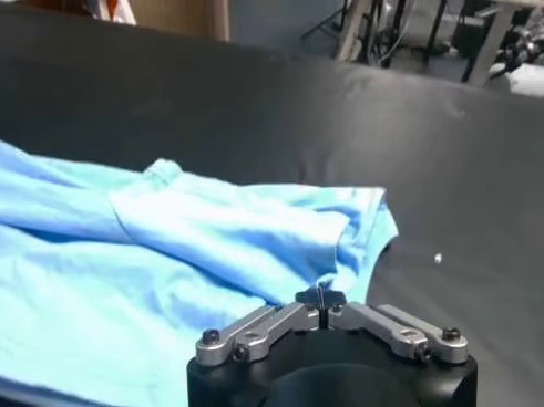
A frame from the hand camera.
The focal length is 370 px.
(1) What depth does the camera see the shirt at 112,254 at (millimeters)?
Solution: 237
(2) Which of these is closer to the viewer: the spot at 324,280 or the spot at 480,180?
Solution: spot at 324,280
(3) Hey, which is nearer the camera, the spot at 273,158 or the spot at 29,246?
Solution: spot at 29,246
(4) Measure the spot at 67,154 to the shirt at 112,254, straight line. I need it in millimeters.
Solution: 156
